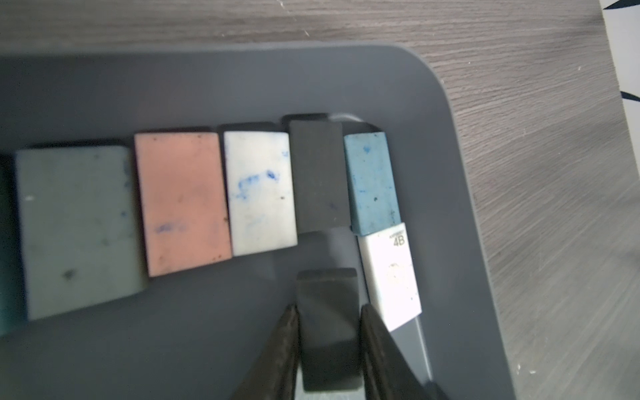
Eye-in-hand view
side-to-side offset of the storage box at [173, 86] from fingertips Left: 4.8 centimeters
